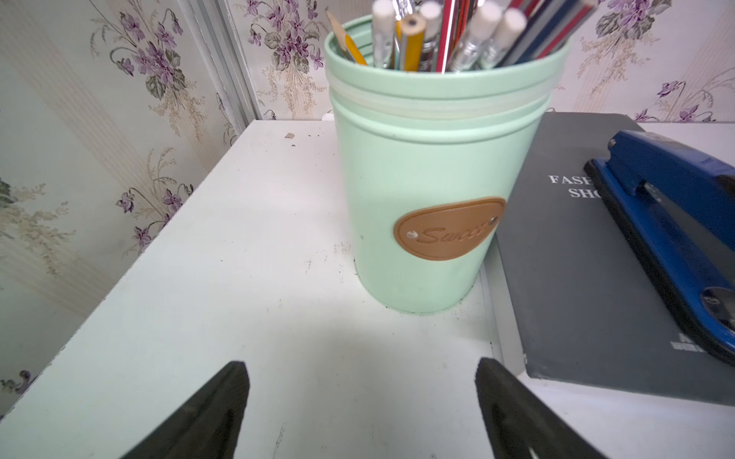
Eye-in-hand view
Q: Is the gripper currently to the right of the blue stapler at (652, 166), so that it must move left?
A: no
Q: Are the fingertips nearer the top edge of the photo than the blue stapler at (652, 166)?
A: no
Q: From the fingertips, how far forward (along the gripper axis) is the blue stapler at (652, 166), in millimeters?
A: 103 mm
